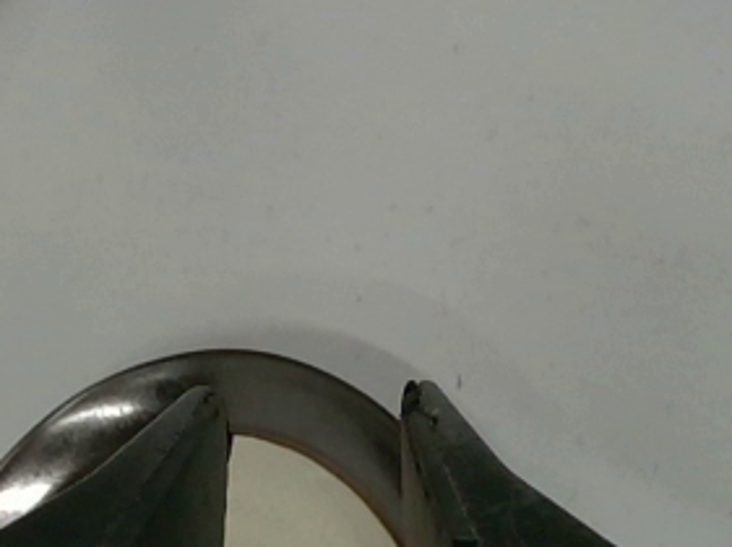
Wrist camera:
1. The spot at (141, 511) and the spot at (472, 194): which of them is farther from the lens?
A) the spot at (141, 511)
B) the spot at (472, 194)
B
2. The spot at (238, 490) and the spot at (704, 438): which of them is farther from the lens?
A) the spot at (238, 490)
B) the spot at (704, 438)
A
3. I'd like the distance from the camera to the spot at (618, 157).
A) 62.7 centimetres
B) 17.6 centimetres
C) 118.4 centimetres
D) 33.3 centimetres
D
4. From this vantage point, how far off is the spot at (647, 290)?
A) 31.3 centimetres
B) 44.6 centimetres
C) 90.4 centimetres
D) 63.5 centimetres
A
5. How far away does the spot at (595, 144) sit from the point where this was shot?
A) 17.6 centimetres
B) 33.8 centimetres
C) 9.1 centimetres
B
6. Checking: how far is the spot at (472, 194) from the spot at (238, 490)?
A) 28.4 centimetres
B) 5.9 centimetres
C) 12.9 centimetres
C
